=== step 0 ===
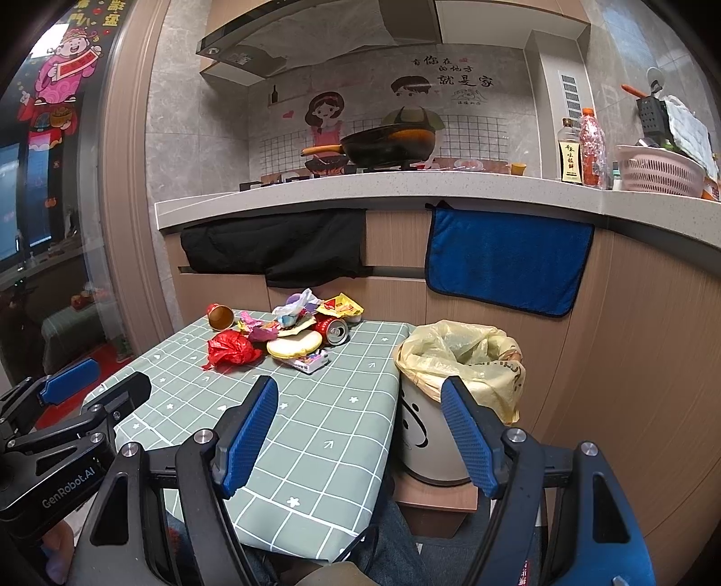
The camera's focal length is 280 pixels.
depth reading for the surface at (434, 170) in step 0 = 98 cm
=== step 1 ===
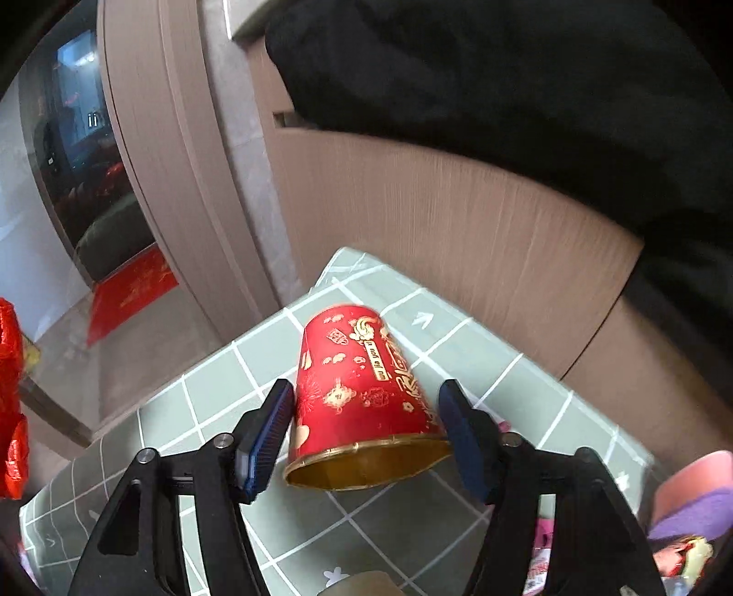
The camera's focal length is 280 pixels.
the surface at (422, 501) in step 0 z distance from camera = 47 cm
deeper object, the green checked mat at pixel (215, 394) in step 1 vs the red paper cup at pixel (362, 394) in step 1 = The green checked mat
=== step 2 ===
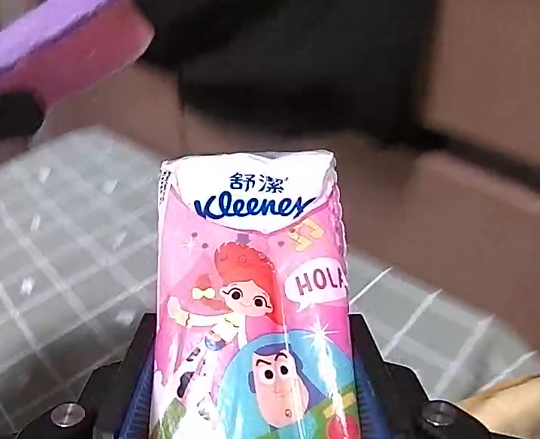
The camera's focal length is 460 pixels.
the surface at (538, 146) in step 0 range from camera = 80 cm
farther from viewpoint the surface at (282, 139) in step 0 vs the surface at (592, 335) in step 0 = The surface at (282, 139) in step 0
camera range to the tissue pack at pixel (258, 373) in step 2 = 10 cm
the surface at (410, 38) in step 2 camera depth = 26 cm
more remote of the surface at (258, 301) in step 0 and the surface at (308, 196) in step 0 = The surface at (258, 301) in step 0
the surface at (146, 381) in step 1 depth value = 74 cm
